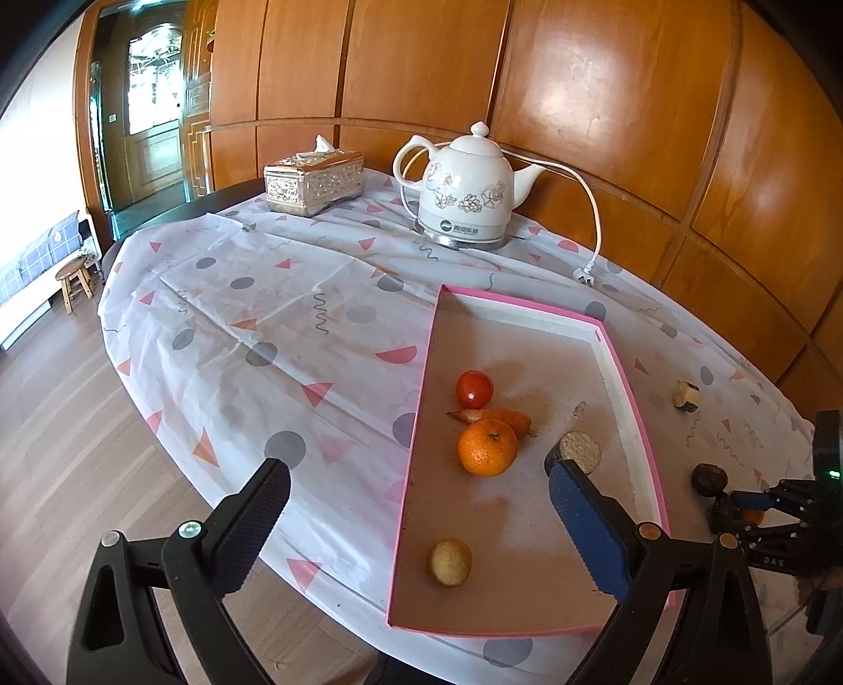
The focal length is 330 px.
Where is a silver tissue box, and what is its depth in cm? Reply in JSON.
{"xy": [305, 182], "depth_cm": 46.1}
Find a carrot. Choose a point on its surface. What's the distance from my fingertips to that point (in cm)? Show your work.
Where the fingertips would meet: pixel (418, 451), depth ~ 13.1 cm
Carrot: pixel (519, 422), depth ~ 22.4 cm
Forward = object depth - fingertip depth = 22.4 - 13.1 = 9.3 cm
Right of the fingertips ~ 7.3 cm
Down from the fingertips ~ 0.5 cm
Distance = sqrt(forward**2 + right**2 + down**2) = sqrt(9.3**2 + 7.3**2 + 0.5**2) = 11.8 cm
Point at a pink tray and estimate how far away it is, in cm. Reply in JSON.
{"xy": [548, 360], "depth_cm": 30.8}
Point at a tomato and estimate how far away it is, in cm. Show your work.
Position in the image: (475, 389)
Opposite edges: (474, 370), (474, 408)
Size in pixels = 408 - 370 = 38 px
Physical size ~ 2.9 cm
Distance = focal length * physical size / size in pixels = 330 * 2.9 / 38 = 25.2 cm
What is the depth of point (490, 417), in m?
0.230
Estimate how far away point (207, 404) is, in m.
0.227
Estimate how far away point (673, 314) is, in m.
0.426
